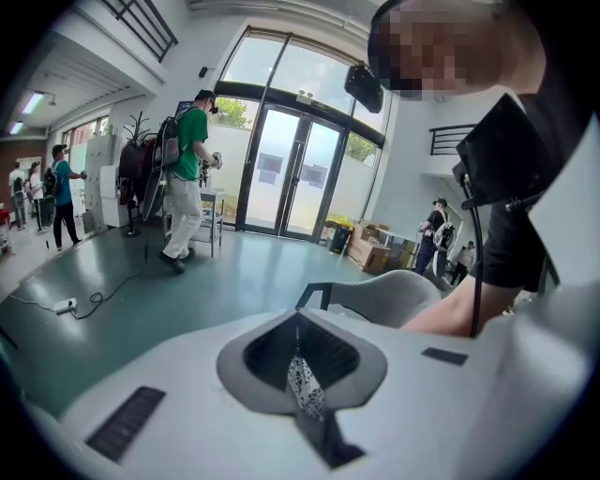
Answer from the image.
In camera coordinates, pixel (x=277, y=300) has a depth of 121.6 centimeters.
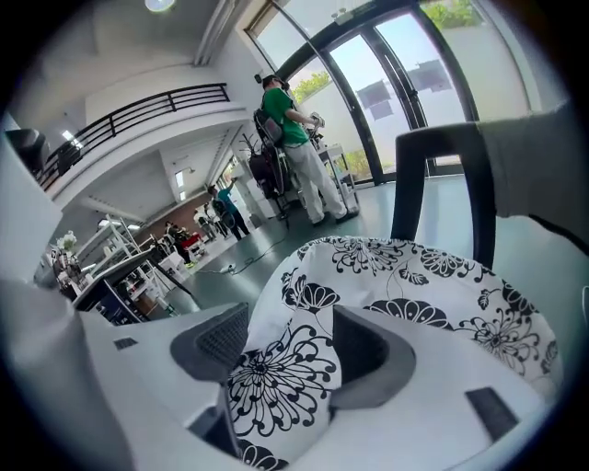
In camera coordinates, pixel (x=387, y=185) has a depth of 177.9 centimeters.
